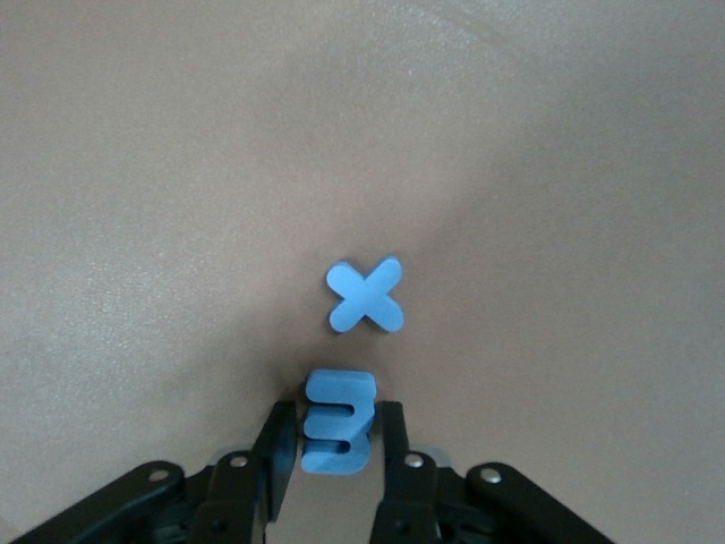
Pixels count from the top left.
camera distance: pixel (395, 509) less than the blue letter at (337, 422)? Answer yes or no.

Yes

Quick one: depth of pixel (463, 355)?

Depth: 16 centimetres.

Between pixel (463, 355) and the blue letter at (337, 422), what's the distance?

Around 5 centimetres, point to point.

At what distance from the camera does pixel (654, 266) appear?

The depth is 15 centimetres.

